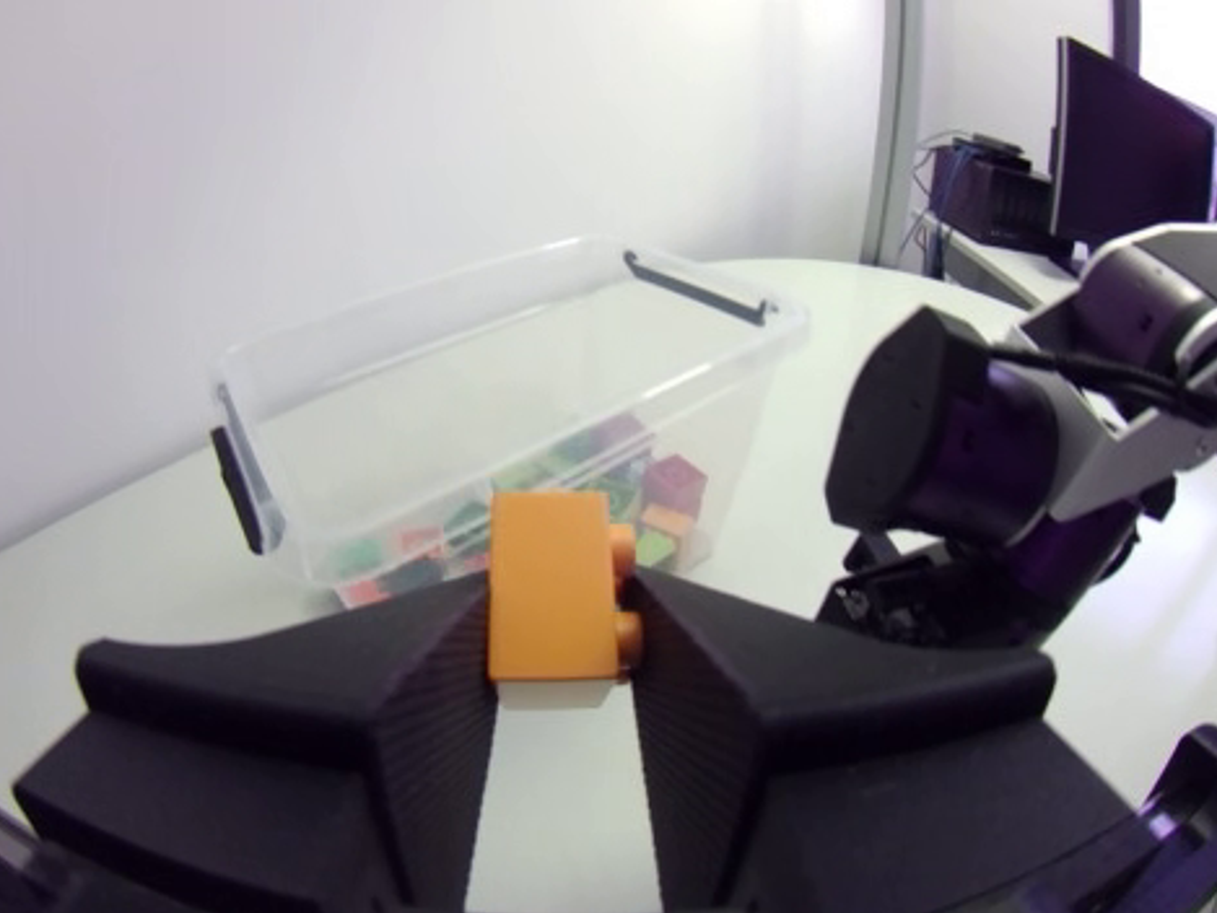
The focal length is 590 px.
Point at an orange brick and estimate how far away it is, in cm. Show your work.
Pixel: (556, 595)
Edges: (489, 587), (621, 587)
Apparent size = 621 - 489 = 132 px
Actual size: about 2.1 cm
Depth = focal length * actual size / apparent size = 590 * 2.1 / 132 = 9.4 cm
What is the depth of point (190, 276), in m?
0.450
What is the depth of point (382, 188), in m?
0.546
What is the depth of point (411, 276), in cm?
61.4
